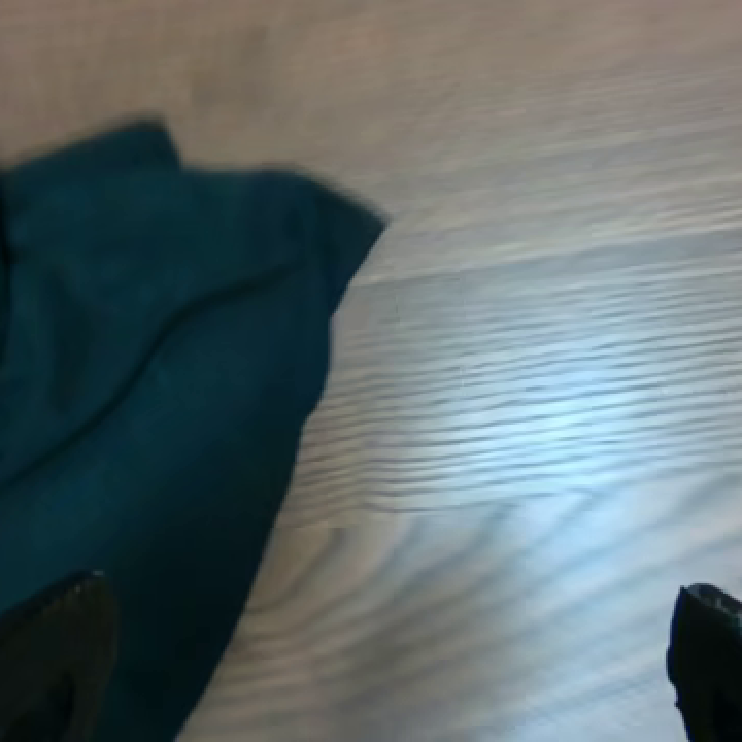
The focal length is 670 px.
Question: Fingertips to the fabric near (34, 332): how far?
Answer: about 20.3 cm

